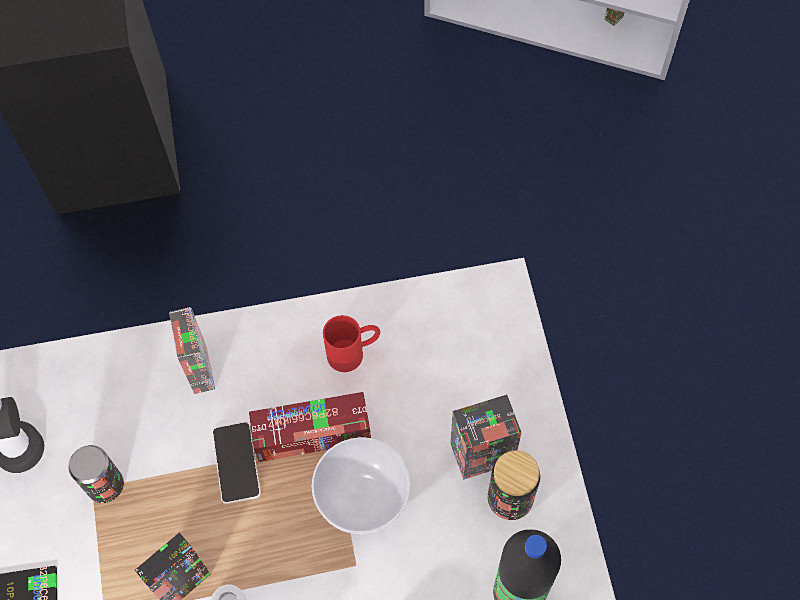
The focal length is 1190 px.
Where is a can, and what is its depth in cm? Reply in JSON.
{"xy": [96, 474], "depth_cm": 193.8}
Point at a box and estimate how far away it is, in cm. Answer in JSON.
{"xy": [173, 570], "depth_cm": 183.5}
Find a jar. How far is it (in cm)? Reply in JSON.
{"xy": [513, 485], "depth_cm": 189.0}
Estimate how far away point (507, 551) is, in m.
1.75
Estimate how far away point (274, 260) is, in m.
3.25
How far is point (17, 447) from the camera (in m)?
2.02
